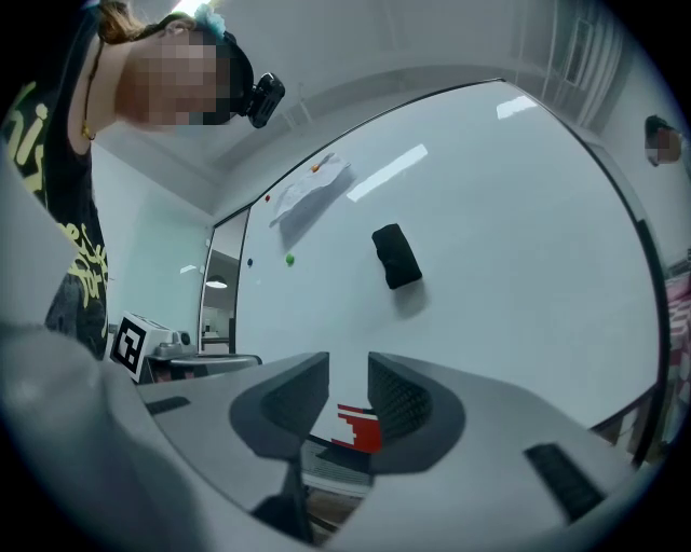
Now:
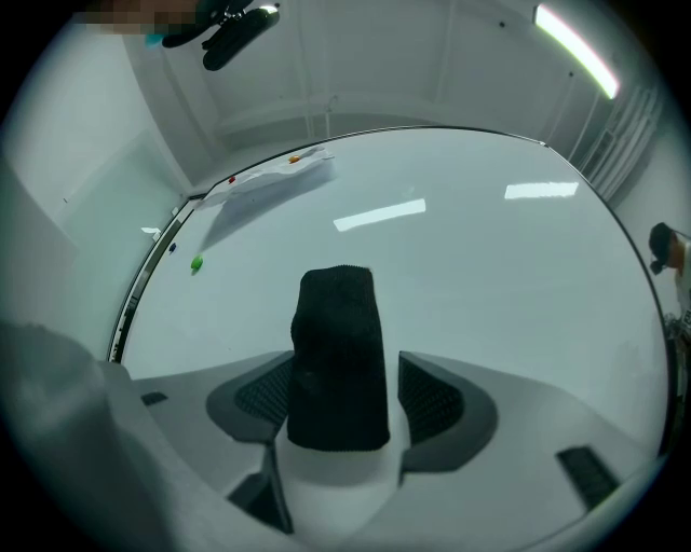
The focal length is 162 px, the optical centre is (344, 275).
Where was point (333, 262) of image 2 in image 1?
[377, 226]
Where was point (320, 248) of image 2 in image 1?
[368, 222]
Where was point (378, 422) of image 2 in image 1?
[413, 266]
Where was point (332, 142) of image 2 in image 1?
[336, 143]
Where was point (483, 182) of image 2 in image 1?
[442, 154]
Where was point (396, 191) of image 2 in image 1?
[394, 179]
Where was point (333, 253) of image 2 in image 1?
[376, 222]
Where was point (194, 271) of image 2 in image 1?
[290, 265]
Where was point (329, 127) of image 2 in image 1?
[309, 113]
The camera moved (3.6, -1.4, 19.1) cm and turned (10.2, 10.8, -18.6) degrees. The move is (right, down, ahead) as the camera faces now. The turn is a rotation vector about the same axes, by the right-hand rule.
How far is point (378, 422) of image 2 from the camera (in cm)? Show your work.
Same point in image 1: (413, 266)
Lens distortion: too large to triangulate
Depth by eye ≈ 7.8 cm
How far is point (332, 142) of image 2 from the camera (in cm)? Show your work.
Same point in image 1: (336, 143)
Lens distortion: too large to triangulate
Depth by eye ≈ 36.0 cm
